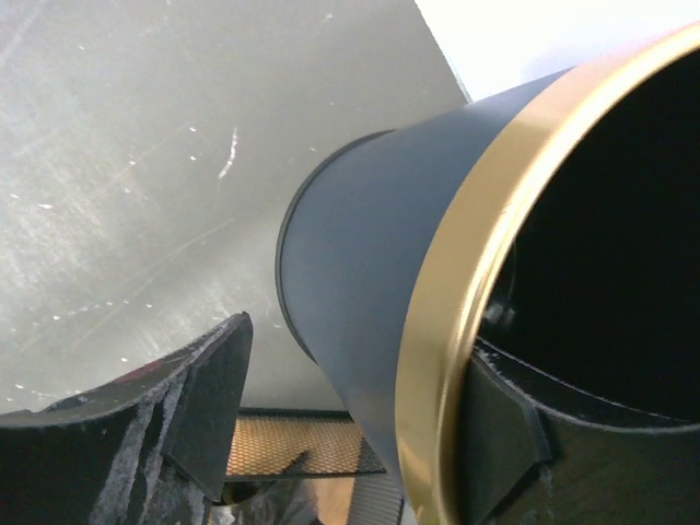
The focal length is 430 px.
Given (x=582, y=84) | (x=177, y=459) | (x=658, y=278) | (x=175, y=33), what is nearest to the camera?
(x=177, y=459)

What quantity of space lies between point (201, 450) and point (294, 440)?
280 millimetres

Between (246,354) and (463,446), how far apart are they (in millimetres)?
75

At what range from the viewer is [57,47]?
28.7cm

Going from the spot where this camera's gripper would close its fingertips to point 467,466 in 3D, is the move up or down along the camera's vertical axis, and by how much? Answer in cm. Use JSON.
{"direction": "down", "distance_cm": 3.0}

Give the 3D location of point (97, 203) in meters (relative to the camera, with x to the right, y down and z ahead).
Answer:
(-0.183, -0.045, 0.308)

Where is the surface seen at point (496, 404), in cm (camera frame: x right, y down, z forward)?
(2.9, 2.8, 8.6)

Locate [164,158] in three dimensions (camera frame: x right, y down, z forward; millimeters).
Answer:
(-138, -80, 316)

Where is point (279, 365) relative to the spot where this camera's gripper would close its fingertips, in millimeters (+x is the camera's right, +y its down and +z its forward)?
(-56, 65, 216)

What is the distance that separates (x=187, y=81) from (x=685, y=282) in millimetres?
355

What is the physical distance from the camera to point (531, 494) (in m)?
0.07

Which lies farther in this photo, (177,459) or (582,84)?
(582,84)

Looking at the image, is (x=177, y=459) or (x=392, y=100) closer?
(x=177, y=459)

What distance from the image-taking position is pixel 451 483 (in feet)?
0.40

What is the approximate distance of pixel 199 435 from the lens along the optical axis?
9.8 centimetres

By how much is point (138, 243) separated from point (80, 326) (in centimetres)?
7.5

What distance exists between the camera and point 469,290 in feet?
0.38

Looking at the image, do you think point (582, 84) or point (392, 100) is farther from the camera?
point (392, 100)

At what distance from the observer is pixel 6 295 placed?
0.30m

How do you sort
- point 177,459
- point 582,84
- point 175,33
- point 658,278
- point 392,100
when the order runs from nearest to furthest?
point 177,459 → point 582,84 → point 658,278 → point 175,33 → point 392,100

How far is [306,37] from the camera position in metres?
0.33

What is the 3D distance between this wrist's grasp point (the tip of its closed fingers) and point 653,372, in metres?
0.22

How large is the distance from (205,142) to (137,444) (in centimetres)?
29.1

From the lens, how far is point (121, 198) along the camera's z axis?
0.31m

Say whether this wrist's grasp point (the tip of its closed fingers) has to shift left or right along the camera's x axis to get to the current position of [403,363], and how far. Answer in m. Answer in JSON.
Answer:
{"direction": "right", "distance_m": 0.020}

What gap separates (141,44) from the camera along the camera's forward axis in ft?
0.99

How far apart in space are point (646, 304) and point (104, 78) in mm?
396
